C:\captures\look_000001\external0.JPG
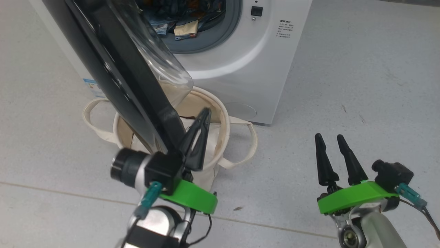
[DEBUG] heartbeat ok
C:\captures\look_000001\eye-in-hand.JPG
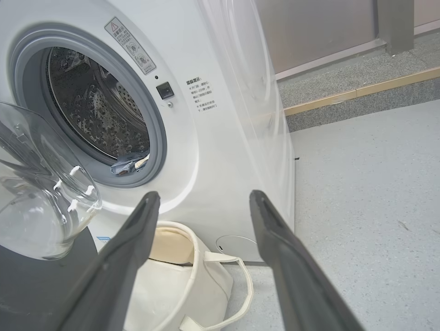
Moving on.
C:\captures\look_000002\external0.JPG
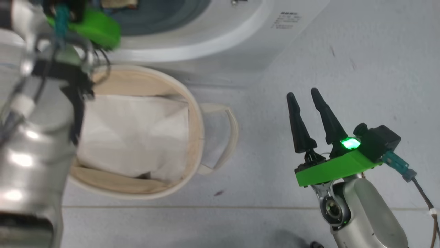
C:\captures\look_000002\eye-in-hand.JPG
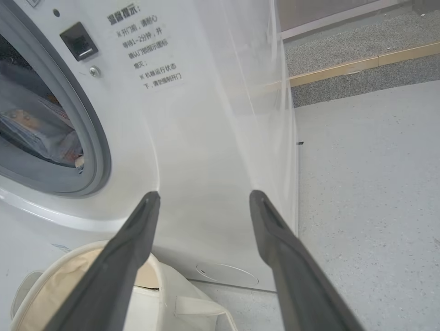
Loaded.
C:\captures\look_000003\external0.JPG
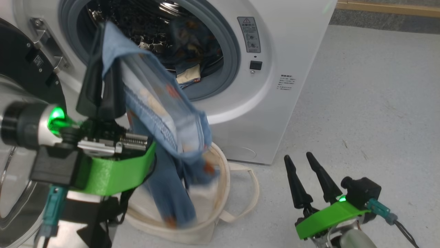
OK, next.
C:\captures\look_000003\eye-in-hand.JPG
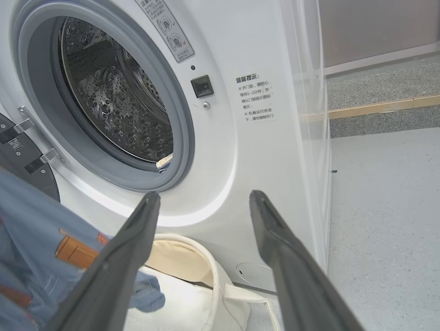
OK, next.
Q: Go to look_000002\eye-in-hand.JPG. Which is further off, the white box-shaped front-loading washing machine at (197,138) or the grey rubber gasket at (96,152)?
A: grey rubber gasket
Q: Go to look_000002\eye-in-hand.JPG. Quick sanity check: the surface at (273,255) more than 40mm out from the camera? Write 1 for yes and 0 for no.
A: 1
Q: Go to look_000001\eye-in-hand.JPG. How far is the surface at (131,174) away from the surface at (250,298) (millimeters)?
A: 371
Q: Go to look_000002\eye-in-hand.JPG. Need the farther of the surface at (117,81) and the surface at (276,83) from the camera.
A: surface at (276,83)
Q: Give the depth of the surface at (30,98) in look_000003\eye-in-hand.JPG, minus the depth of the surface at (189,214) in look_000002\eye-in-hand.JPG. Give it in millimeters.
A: 116
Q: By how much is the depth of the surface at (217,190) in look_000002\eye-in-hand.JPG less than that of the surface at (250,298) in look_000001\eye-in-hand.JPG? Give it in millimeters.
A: 167
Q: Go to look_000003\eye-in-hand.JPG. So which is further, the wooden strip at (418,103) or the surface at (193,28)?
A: wooden strip at (418,103)
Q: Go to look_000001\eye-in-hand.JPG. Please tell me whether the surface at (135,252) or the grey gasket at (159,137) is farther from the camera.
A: grey gasket at (159,137)
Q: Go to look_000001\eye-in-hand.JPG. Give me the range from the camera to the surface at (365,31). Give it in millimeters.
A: 1049
